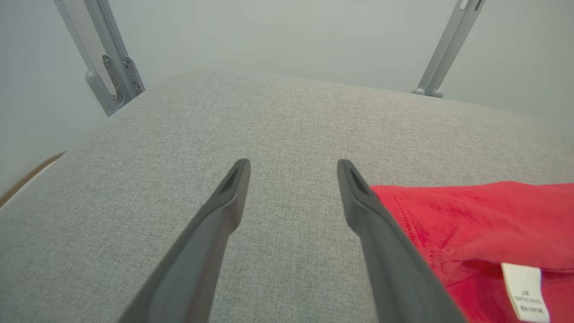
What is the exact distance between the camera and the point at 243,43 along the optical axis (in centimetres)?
60.9

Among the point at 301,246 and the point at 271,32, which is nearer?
the point at 301,246

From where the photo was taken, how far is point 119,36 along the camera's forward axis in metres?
0.602

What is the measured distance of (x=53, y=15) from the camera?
1.515 feet

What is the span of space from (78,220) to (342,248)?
0.693 feet

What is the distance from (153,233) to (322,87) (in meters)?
0.293

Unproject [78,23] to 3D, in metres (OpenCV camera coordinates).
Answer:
(-0.531, -0.336, 0.520)

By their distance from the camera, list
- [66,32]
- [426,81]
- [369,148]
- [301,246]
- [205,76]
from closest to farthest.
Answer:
1. [301,246]
2. [369,148]
3. [205,76]
4. [66,32]
5. [426,81]

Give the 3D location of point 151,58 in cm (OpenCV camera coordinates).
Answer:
(-41.5, -29.6, 65.3)

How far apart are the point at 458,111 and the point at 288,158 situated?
0.272 m

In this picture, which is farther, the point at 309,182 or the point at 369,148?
the point at 369,148

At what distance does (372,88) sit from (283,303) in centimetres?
31.9

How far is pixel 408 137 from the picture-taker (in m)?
0.259

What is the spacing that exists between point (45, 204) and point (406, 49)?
2.464ft

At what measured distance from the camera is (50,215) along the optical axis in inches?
6.76

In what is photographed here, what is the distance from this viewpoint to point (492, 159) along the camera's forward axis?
24.0 centimetres

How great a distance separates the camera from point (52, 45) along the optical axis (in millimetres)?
480

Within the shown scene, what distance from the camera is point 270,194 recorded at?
7.60 inches

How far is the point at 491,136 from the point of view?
272mm

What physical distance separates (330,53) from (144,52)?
55.0 cm

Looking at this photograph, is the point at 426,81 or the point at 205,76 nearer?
the point at 205,76

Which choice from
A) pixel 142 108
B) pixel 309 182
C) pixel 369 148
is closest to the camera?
pixel 309 182

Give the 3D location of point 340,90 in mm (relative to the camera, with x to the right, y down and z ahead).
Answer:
(82, -101, 339)
